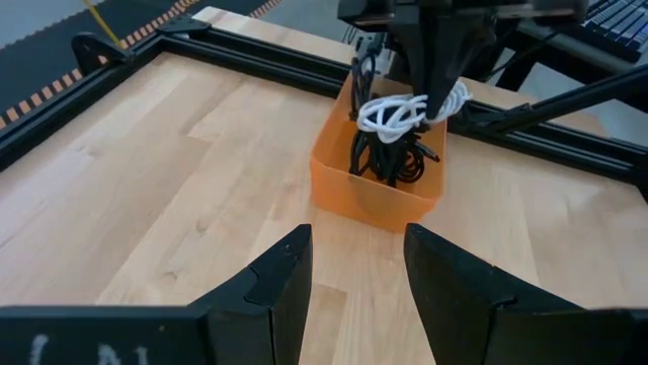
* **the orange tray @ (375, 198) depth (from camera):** 0.301 m
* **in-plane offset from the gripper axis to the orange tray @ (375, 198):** right by 0.034 m; down by 0.058 m
